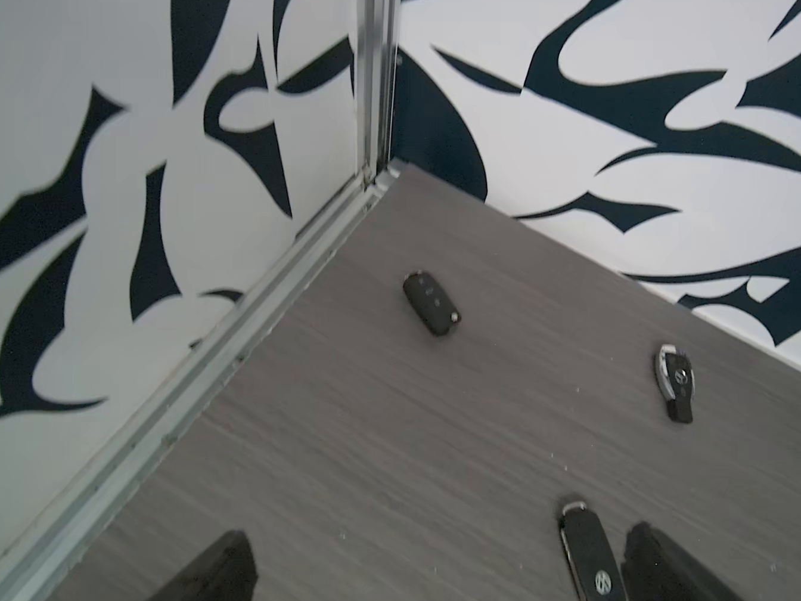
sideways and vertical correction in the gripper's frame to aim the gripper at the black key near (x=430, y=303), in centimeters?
Move 0.2 centimetres left and 6.6 centimetres down.
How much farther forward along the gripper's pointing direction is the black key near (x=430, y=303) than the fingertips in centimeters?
Looks like 29.4 centimetres.
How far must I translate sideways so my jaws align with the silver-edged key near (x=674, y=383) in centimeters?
About 24.3 centimetres right.
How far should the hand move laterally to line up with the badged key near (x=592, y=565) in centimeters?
Approximately 12.1 centimetres right.
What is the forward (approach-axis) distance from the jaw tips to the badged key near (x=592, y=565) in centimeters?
I'd say 13.1 centimetres.
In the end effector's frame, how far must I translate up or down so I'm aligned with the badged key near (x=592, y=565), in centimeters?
Shift 19.7 centimetres down.
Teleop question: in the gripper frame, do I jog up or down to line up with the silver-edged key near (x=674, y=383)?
The gripper should go down.
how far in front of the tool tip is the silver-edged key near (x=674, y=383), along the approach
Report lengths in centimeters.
Still 27.1 centimetres.
